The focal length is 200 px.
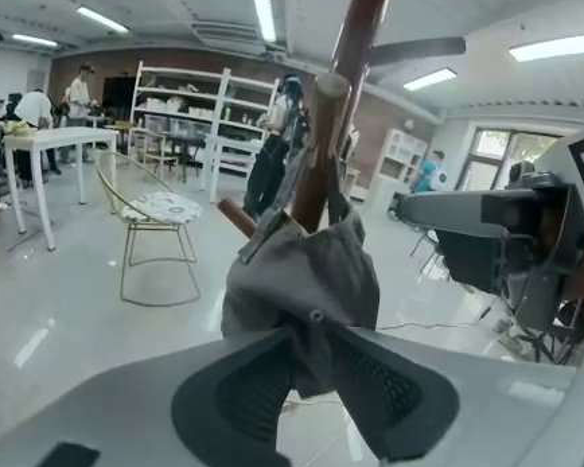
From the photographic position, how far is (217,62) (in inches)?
136.39

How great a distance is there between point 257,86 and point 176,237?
142.24 inches

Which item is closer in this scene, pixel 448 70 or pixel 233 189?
pixel 448 70

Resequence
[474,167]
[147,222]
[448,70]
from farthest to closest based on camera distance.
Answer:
[474,167] > [448,70] > [147,222]

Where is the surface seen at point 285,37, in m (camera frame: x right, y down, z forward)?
(-0.207, -3.367, 2.656)

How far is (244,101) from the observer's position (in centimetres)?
352.3

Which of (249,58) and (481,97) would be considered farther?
(249,58)

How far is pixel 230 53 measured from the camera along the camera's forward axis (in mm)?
3383

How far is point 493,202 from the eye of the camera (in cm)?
9.5

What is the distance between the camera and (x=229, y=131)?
12.704 feet

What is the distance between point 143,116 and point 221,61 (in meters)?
2.04

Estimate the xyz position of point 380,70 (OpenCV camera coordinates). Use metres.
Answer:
(1.645, -3.205, 3.061)

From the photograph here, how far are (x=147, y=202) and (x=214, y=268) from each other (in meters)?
0.66

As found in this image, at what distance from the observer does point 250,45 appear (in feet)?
10.13

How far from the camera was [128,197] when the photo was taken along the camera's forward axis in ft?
6.87

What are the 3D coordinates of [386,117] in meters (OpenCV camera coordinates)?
(2.069, -2.599, 3.827)

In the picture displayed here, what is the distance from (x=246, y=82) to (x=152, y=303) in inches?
158.95

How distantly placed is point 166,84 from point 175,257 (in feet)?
14.41

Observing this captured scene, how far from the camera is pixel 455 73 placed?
5.679 ft

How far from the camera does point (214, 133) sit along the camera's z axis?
3731 mm

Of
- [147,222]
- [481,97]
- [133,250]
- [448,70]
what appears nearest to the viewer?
[147,222]

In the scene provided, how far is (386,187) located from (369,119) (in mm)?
1605

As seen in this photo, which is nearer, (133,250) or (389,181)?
(133,250)
